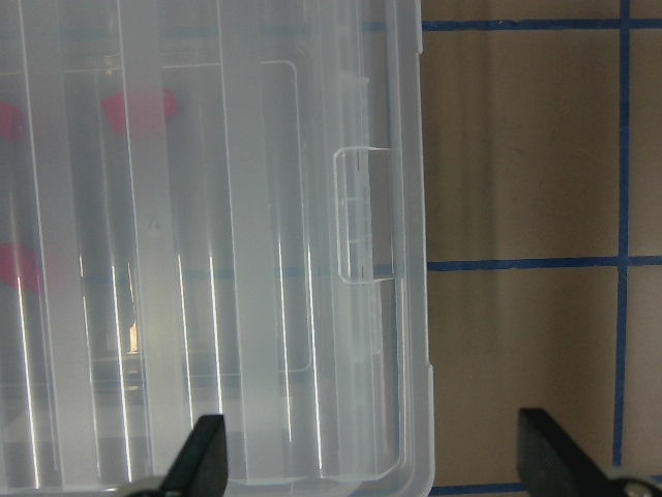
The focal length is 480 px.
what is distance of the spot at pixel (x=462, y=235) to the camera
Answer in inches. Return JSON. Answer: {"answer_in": 19.1}
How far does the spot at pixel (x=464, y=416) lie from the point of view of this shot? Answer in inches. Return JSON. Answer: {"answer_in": 19.6}
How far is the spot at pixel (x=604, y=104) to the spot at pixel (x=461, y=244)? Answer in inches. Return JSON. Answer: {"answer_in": 7.9}
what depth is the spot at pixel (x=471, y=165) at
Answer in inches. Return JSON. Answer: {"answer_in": 19.0}
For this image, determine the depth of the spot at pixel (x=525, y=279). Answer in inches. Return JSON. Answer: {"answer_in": 19.3}
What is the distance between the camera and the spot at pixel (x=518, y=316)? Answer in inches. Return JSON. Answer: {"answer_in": 19.4}
